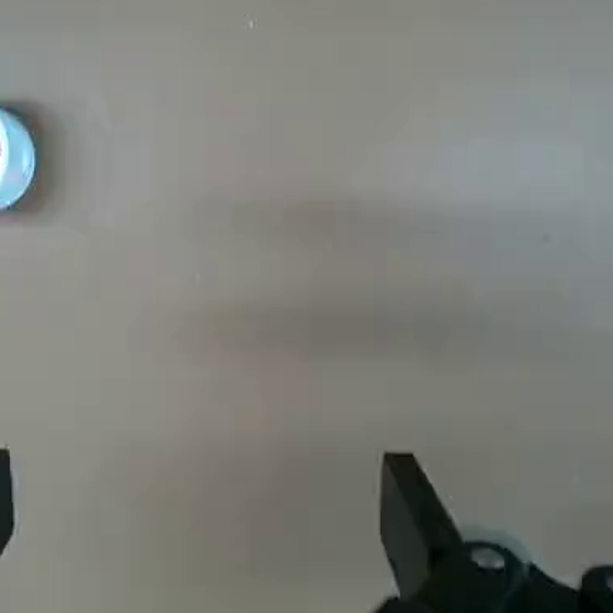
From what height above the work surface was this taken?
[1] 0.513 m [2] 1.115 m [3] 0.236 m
[1] 0.513 m
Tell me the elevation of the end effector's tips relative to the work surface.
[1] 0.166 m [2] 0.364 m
[2] 0.364 m
